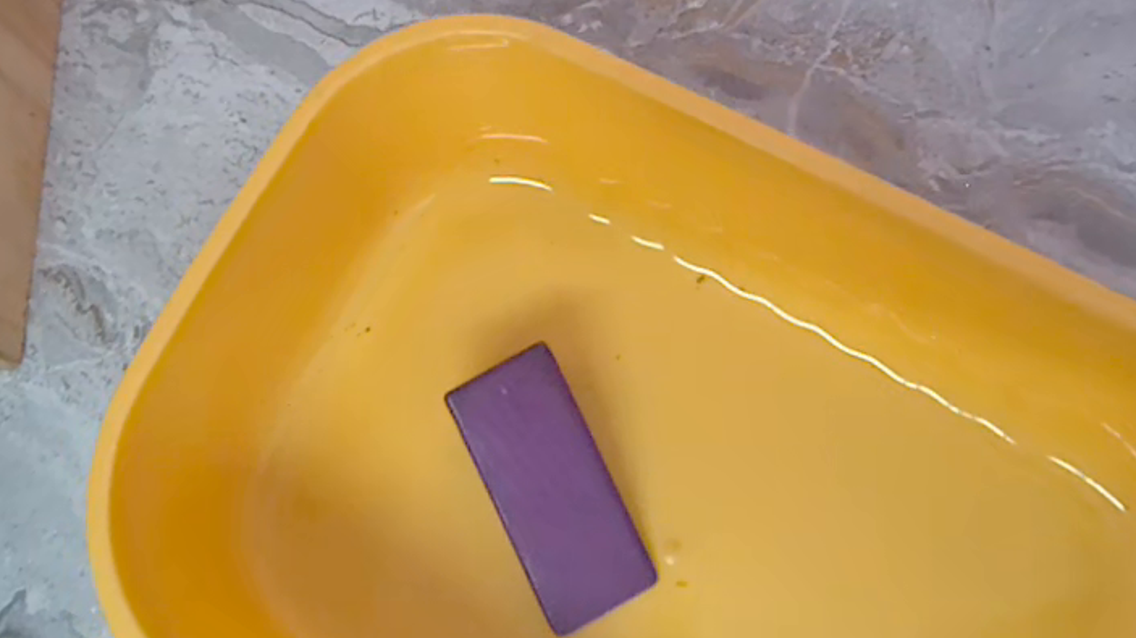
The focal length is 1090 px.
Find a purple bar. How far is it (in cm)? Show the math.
Position in the image: (534, 451)
Edges: (498, 514), (604, 465)
Apparent span = √((604 - 498)² + (514 - 465)²) = 117 px
Actual span ≈ 2.9 cm
Distance = focal length · actual span / apparent span = 1090 · 2.9 / 117 = 27.0 cm
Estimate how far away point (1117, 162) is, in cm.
29.8
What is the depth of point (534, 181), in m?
0.313
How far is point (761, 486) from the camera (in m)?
0.280
